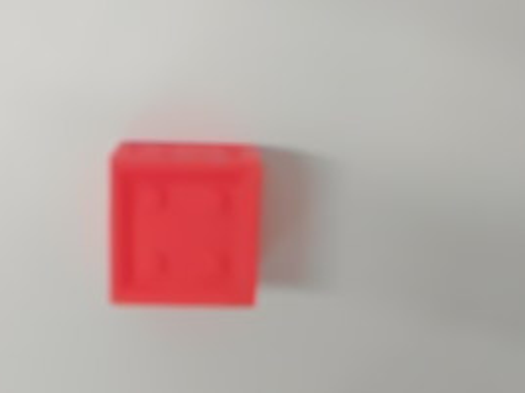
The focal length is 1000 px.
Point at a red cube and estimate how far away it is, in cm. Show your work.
Location: (182, 198)
Opposite edges: (183, 302), (187, 144)
Size in the image = √((187 − 183)² + (302 − 144)²) = 158 px
Real size ≈ 6.1 cm
Distance = focal length × real size ÷ size in the image = 1000 × 6.1 ÷ 158 = 38.6 cm
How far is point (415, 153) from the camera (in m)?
0.403
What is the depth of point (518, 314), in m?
0.421
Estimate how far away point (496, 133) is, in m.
0.400
